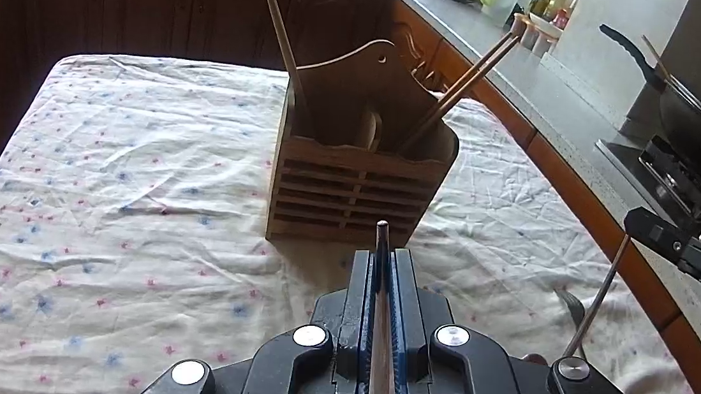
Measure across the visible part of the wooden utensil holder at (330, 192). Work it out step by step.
True size ~ 14.8 cm
Edges: (279, 135), (457, 153)
Size in the image = sqrt((457 - 279)**2 + (153 - 135)**2) = 179 px
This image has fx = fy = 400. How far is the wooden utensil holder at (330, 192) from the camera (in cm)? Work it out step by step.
Depth = focal length * true size / size in the image = 400 * 14.8 / 179 = 33.1 cm
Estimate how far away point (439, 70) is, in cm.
109.0
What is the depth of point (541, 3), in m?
1.325
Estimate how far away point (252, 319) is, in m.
0.282
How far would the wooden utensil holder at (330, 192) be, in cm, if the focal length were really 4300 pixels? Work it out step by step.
Depth = focal length * true size / size in the image = 4300 * 14.8 / 179 = 355.5 cm
